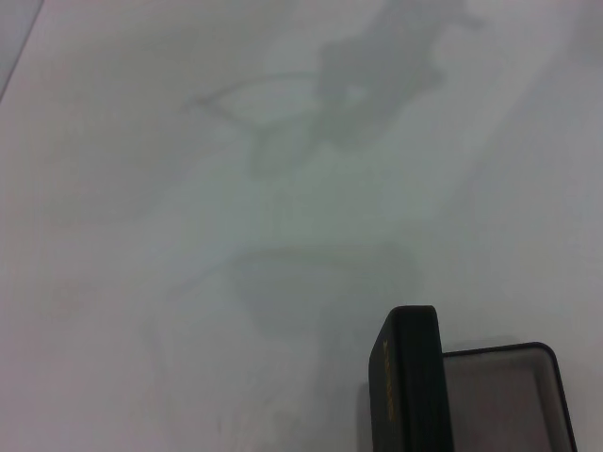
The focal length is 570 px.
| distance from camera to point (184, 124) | 17.1 in |
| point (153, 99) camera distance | 17.7 in |
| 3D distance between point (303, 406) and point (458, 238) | 5.2 in |
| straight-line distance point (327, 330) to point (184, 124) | 7.9 in |
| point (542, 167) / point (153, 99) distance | 11.3 in |
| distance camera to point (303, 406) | 12.3 in |
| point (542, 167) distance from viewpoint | 13.9 in |
